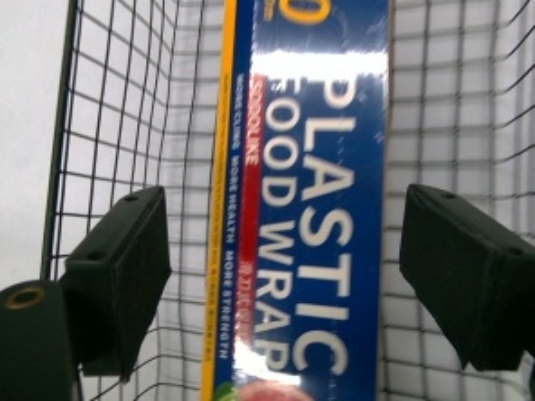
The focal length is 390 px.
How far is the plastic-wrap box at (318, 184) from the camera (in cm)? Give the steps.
Actual size ≈ 4.9 cm
Endpoints: (214, 181), (382, 187)
Size in the image = √((382 - 214)² + (187 - 181)²) = 168 px
Distance from the camera = focal length · actual size / size in the image = 390 · 4.9 / 168 = 11.4 cm
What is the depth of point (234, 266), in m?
0.11
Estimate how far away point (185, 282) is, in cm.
18.2
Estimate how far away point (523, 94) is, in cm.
14.8
